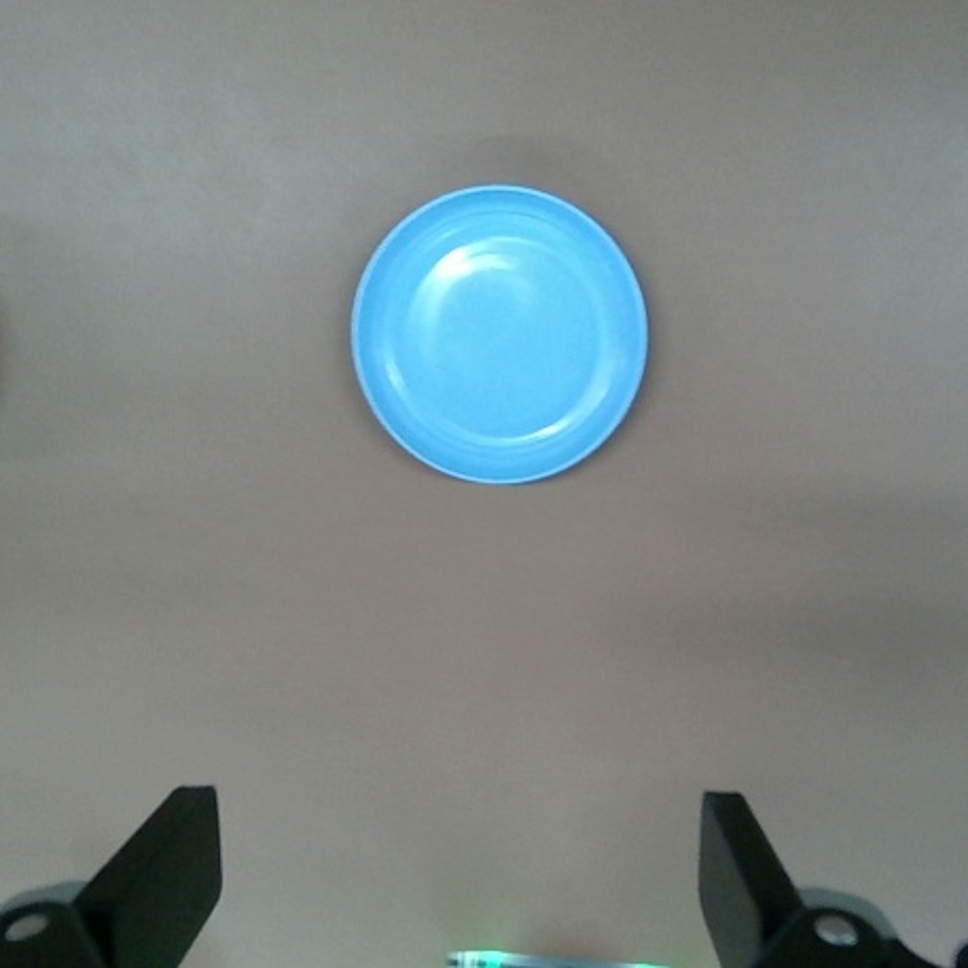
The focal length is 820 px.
[request] How far away from the fingertips is the blue plate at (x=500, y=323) (centimetres)? Leave out the unit.
[reply] 44.9
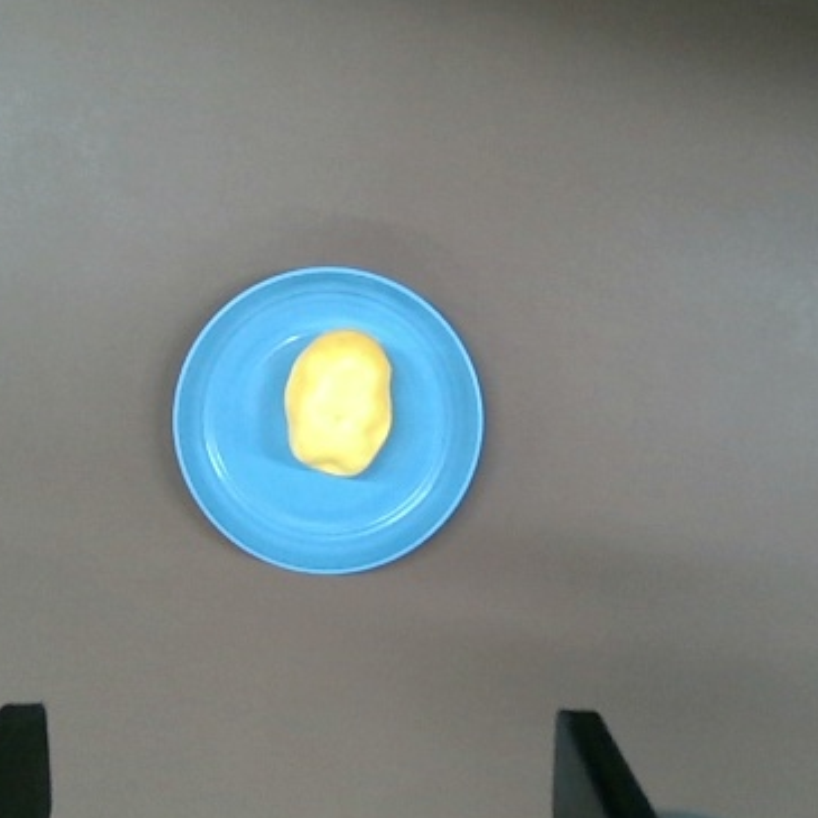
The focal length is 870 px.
[request] How far away from the fingertips is the blue plate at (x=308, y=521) (centimetres)? Leave out the unit.
[reply] 41.6
